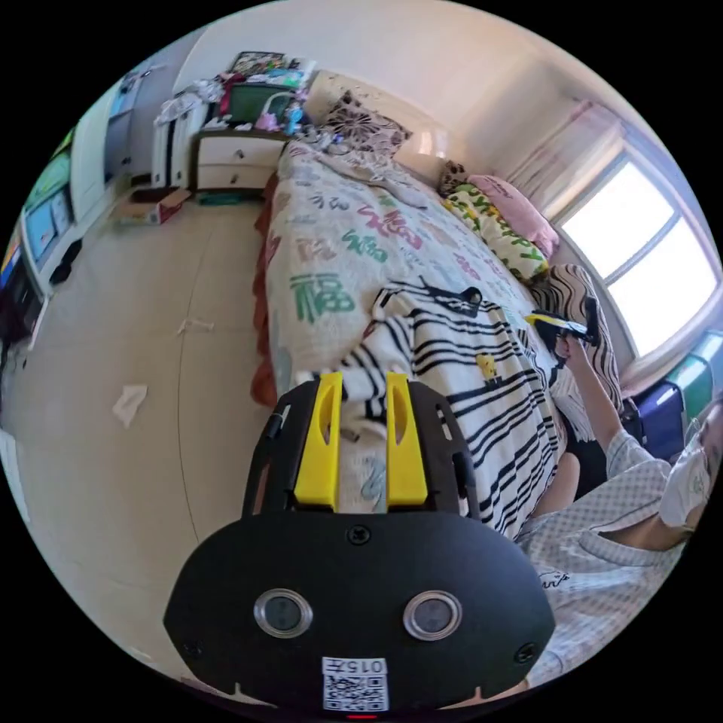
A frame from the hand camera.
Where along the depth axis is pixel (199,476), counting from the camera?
The range from the camera to pixel (199,476) is 0.447 m.
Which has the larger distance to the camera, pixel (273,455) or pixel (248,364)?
Depth comparison of pixel (273,455) and pixel (248,364): the farther is pixel (248,364).
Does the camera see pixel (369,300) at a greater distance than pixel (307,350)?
yep
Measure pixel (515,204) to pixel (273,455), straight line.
The vector from pixel (515,204) to pixel (273,455) has a length of 1.902 m.
